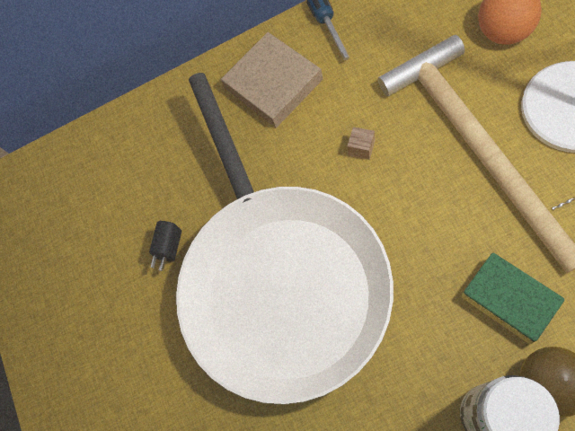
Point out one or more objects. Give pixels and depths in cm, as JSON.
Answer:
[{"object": "ball", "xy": [553, 375], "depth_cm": 53.7}, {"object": "pan", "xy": [280, 285], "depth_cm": 67.2}, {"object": "cube", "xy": [361, 143], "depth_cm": 69.0}, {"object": "screwdriver", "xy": [325, 17], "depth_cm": 77.0}]

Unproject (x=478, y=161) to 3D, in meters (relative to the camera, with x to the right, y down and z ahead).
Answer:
(0.228, -0.065, 0.687)

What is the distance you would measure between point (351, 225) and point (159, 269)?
23.6cm

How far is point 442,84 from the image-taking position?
69.9 cm

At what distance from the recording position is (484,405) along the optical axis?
18.14 inches

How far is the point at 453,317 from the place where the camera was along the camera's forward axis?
2.074ft

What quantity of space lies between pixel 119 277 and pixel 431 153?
412mm

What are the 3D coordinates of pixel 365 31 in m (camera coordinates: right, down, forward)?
(0.104, -0.247, 0.773)

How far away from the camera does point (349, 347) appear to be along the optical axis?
0.636 meters

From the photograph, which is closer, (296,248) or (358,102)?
(296,248)

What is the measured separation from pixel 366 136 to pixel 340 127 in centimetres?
5.2

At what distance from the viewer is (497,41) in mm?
711

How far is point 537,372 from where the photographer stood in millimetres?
547

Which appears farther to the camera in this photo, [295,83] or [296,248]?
[295,83]

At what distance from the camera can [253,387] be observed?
61.4 centimetres

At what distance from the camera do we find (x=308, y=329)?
25.58 inches

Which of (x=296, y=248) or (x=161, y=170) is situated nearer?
(x=296, y=248)

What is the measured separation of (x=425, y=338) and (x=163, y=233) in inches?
12.74
